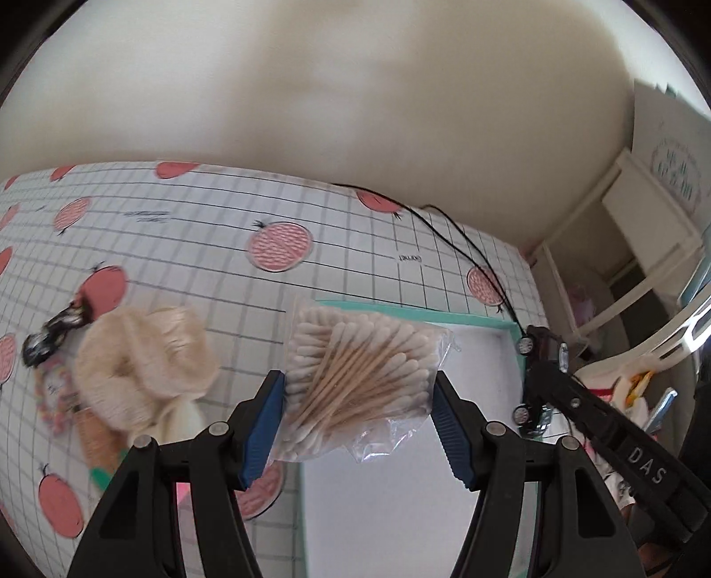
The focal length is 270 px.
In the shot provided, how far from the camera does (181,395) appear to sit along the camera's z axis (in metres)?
0.157

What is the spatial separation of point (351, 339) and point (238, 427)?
0.195ft

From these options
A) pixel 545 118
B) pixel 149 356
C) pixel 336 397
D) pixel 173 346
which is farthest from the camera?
pixel 545 118

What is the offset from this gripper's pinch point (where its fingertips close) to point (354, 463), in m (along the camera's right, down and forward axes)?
(0.001, 0.084, 0.054)

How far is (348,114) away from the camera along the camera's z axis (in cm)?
30.7

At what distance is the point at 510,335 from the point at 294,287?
23.5 cm

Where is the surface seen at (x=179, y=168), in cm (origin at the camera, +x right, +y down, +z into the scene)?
(-24.3, -19.2, 28.7)

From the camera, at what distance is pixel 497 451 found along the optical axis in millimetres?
61

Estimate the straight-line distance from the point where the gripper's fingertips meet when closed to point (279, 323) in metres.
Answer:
0.118

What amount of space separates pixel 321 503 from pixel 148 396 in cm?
14.5

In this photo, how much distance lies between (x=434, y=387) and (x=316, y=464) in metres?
0.126

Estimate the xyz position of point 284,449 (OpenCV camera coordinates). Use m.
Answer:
(-0.030, 0.062, 0.105)

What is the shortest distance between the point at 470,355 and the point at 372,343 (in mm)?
188

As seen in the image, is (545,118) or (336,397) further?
(545,118)

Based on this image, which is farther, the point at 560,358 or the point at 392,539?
the point at 392,539

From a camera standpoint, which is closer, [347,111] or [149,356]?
[149,356]

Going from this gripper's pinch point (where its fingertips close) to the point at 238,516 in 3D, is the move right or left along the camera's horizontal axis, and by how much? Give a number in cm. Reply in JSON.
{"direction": "left", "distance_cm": 2.7}

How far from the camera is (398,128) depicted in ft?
1.047

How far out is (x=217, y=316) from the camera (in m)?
0.214

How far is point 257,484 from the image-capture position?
15.9 cm

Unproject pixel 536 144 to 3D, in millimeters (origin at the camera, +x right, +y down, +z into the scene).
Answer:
(276, -246, 290)

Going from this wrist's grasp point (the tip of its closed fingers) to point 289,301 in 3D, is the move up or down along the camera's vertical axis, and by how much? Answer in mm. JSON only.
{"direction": "up", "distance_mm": 39}

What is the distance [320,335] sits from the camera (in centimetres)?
12.2

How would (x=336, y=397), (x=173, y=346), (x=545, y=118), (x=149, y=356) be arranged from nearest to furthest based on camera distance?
(x=336, y=397), (x=149, y=356), (x=173, y=346), (x=545, y=118)

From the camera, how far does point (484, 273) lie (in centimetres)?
32.9

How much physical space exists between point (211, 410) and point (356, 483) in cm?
12.3

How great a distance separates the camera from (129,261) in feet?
0.687
